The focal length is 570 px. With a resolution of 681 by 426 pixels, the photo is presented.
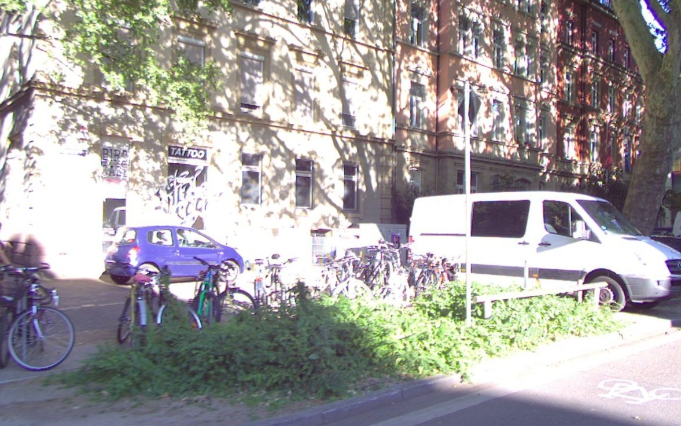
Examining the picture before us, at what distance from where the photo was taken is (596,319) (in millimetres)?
8795

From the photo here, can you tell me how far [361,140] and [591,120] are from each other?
789 inches

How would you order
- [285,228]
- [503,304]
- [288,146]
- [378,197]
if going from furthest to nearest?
[378,197], [288,146], [285,228], [503,304]

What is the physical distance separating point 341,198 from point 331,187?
65cm

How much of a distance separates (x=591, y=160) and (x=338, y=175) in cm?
2123

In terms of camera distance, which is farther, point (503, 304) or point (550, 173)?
point (550, 173)

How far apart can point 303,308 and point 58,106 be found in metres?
12.4

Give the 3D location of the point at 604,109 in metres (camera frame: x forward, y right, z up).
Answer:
(38.40, 17.02, 6.40)

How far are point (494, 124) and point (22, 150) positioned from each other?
70.5 feet

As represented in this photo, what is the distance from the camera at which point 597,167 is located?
33234 millimetres

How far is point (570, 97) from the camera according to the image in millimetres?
35547

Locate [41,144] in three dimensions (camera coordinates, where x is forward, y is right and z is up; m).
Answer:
(15.14, -8.07, 1.78)

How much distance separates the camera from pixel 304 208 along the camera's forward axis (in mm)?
21548

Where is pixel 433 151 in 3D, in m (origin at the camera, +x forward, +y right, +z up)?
(26.51, 4.21, 2.67)

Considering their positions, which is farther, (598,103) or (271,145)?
(598,103)

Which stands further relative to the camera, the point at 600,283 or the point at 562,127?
the point at 562,127

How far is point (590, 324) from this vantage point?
8.30 m

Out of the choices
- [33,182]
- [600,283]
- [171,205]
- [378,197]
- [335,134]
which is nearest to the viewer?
[600,283]

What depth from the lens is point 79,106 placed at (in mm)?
15920

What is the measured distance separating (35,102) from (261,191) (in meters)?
7.86

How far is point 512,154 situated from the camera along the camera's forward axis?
99.0ft

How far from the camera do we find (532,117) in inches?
1254

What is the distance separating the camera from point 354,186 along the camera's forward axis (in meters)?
23.5
